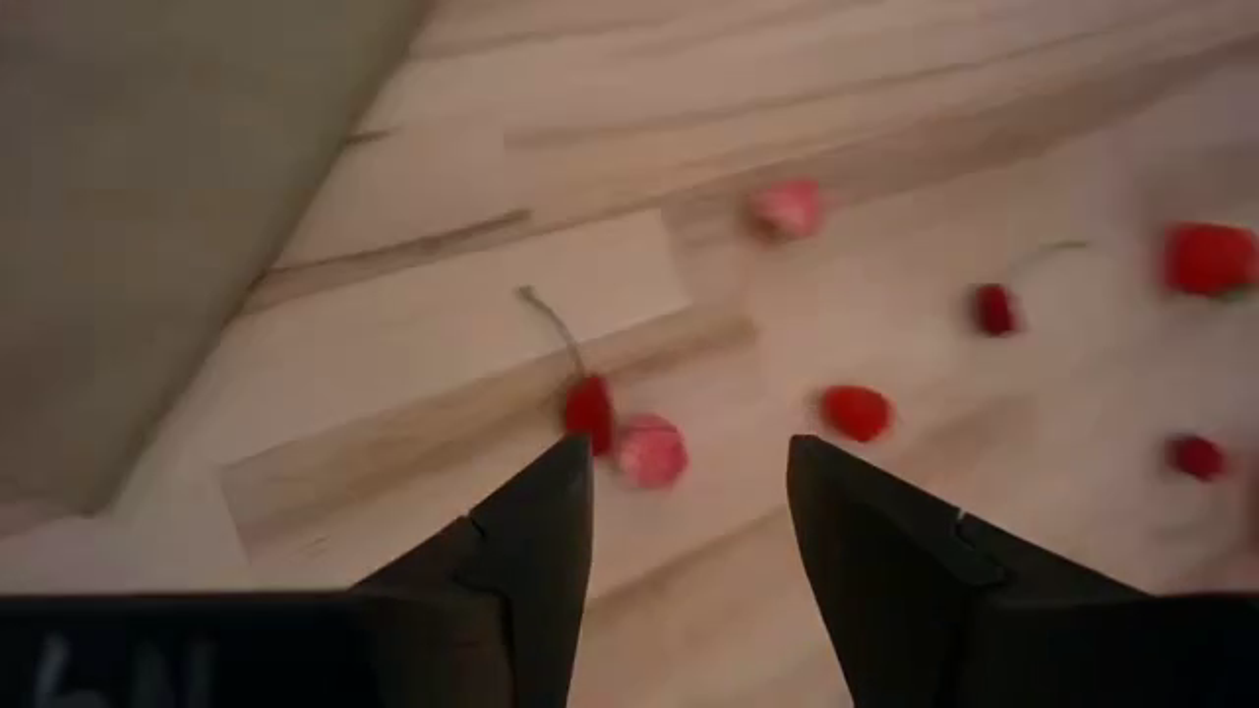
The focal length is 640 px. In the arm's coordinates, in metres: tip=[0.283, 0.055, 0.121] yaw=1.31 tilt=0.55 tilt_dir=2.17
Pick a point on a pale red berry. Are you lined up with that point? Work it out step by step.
Pale red berry: pixel (650, 451)
Going straight down, the gripper lands at: (527, 432)
Offset right in the image ≈ 0.043 m
Offset up in the image ≈ -0.007 m
Image right, in the arm's axes = (cos(yaw), sin(yaw)) = (cos(1.31), sin(1.31)) = (0.258, 0.966)
Image up, in the arm's axes = (-sin(yaw), cos(yaw)) = (-0.966, 0.258)
Move = offset right × image right + offset up × image up = 0.043 × (0.258, 0.966) + (-0.007) × (-0.966, 0.258) = (0.018, 0.040) m
New position = tip + move = (0.283, 0.055) + (0.018, 0.040) = (0.301, 0.095) m
Distance to move = √(0.018² + 0.040²) = 0.044 m
Lined up (within 0.02 m)? 0.044 ≥ 0.02, so no
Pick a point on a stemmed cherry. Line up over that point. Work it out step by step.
Stemmed cherry: pixel (587, 410)
Going straight down, the gripper lands at: (527, 432)
Offset right in the image ≈ 0.021 m
Offset up in the image ≈ 0.009 m
Image right, in the arm's axes = (cos(yaw), sin(yaw)) = (cos(1.31), sin(1.31)) = (0.258, 0.966)
Image up, in the arm's axes = (-sin(yaw), cos(yaw)) = (-0.966, 0.258)
Move = offset right × image right + offset up × image up = 0.021 × (0.258, 0.966) + 0.009 × (-0.966, 0.258) = (-0.003, 0.023) m
New position = tip + move = (0.283, 0.055) + (-0.003, 0.023) = (0.280, 0.078) m
Distance to move = √((-0.003)² + 0.023²) = 0.023 m
Lined up already (within 0.02 m)? 0.023 ≥ 0.02, so no
